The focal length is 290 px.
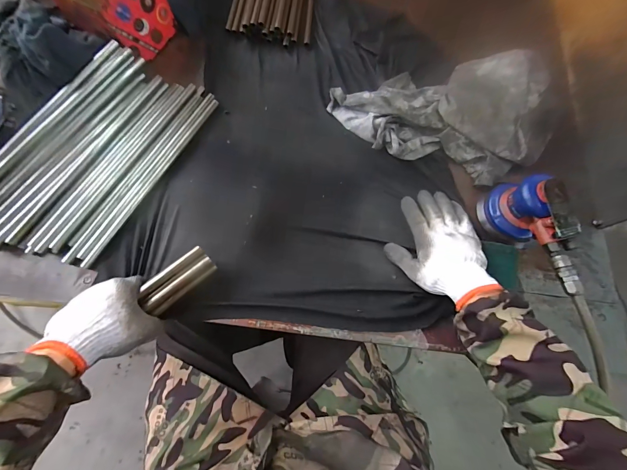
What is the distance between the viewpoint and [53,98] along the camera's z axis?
47.2 cm

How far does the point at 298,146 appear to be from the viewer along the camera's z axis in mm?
522

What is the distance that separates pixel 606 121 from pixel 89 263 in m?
0.873

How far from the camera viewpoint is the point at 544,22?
74.7 cm

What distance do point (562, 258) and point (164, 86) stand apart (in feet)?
2.259

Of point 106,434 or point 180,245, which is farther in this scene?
point 106,434

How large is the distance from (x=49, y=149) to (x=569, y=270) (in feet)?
2.603

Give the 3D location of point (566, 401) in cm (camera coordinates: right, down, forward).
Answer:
(25.8, 16.9, 29.8)

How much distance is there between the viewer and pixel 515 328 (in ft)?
1.093

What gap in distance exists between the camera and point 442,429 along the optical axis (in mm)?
1012

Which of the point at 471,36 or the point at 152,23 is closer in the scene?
the point at 152,23

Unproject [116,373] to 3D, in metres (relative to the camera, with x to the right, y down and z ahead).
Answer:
(-0.676, 0.478, 1.005)

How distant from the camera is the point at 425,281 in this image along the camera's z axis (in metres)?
0.423

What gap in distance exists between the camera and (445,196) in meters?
0.489

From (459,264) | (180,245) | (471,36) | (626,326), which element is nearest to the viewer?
(459,264)

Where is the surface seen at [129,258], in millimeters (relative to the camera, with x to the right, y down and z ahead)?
(-281, 36, 447)

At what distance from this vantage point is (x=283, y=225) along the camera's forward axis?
0.486 meters

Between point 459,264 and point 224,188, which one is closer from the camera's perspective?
point 459,264

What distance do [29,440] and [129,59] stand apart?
1.802 feet

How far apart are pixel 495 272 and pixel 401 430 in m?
0.287

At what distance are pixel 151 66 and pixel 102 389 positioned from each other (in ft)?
3.348

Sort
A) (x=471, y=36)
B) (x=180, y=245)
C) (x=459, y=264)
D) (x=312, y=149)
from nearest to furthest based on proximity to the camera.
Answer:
(x=459, y=264) → (x=180, y=245) → (x=312, y=149) → (x=471, y=36)

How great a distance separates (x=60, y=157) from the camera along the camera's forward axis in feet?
1.529
